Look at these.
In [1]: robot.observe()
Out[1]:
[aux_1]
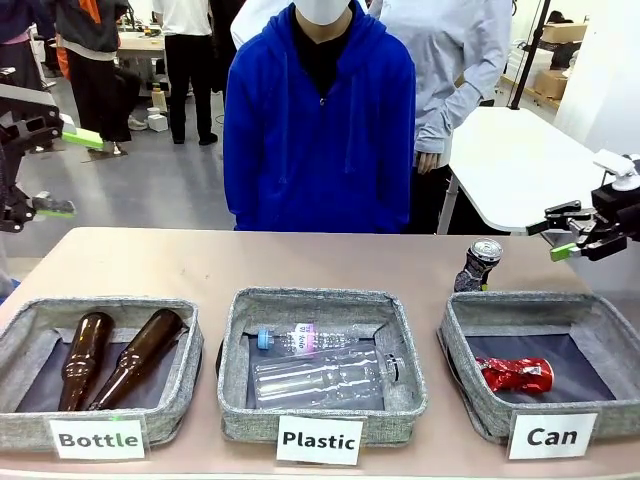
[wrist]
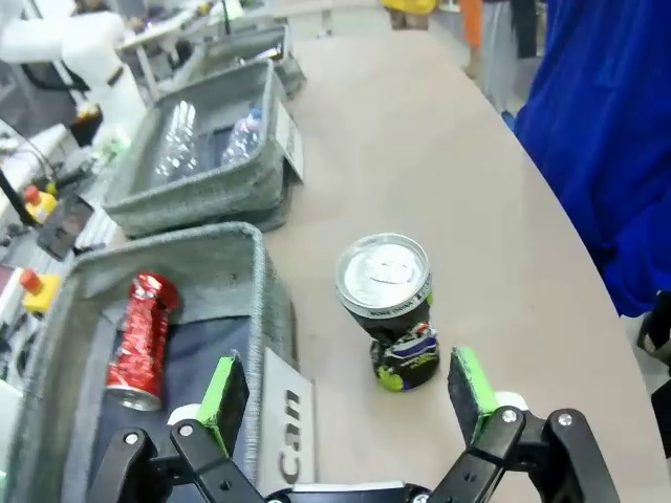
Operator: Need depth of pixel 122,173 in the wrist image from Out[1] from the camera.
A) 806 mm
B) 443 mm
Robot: B)
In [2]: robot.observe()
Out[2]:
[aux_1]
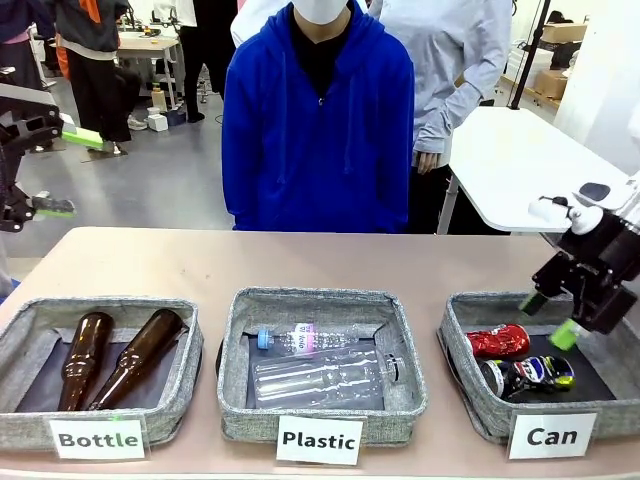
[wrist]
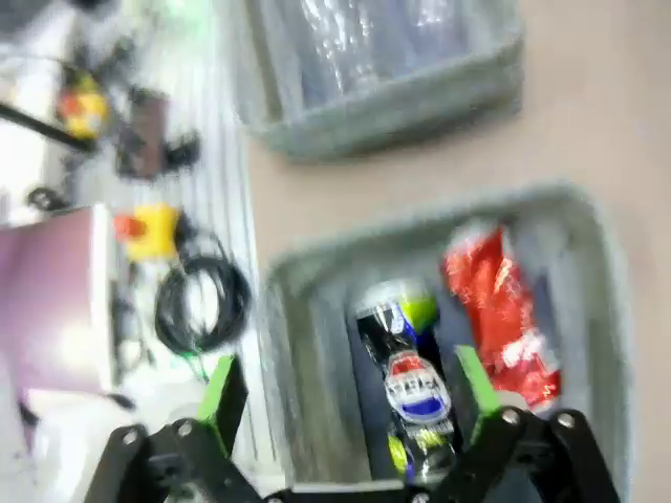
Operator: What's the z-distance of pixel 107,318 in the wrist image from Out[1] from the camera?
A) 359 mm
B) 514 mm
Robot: A)
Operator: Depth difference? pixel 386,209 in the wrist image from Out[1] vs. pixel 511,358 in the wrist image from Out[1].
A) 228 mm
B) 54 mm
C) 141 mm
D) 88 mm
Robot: C)
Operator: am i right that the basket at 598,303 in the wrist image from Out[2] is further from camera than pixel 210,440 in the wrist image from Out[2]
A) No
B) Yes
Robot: B)
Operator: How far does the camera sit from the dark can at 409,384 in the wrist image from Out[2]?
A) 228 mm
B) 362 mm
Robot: A)
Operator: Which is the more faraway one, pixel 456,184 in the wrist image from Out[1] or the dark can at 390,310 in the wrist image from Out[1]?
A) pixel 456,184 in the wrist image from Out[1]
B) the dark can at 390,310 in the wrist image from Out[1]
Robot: A)
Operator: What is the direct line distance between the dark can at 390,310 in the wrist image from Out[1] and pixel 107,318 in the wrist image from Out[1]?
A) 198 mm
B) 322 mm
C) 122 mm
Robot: B)
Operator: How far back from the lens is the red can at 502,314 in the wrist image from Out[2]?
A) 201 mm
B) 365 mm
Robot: A)
